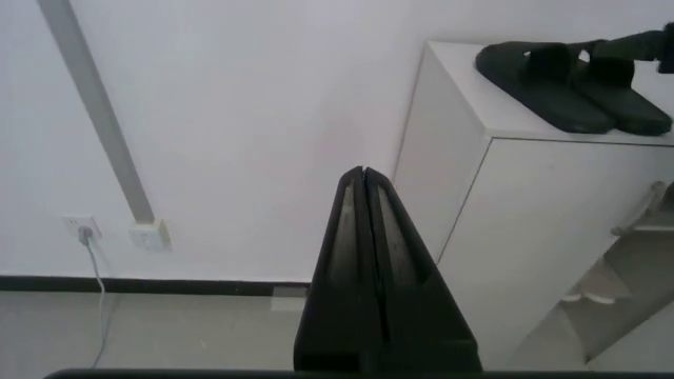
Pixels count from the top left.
Q1. Which is at a greater distance from the camera, the shelves located at (621, 295) or the spot at (124, 22)?
a. the shelves located at (621, 295) b. the spot at (124, 22)
A1. a

Q2. Which is at a greater distance from the camera, the spot at (18, 332) or the spot at (613, 358)?
a. the spot at (613, 358) b. the spot at (18, 332)
A2. b

Q3. Which is at a greater distance from the camera, the spot at (522, 254) or the spot at (226, 321)?
a. the spot at (226, 321) b. the spot at (522, 254)
A3. a

Q4. So how far away from us is the spot at (147, 274) in this picture?
a. 47.3cm b. 93.9cm c. 66.7cm
A4. b

Q5. What distance is the spot at (103, 254) from the camera at?
a. 46.2cm b. 88.2cm
A5. b

Q6. Distance, the spot at (124, 22) to the shelves located at (621, 295)?
a. 213.0cm b. 441.9cm c. 916.8cm d. 102.7cm
A6. d

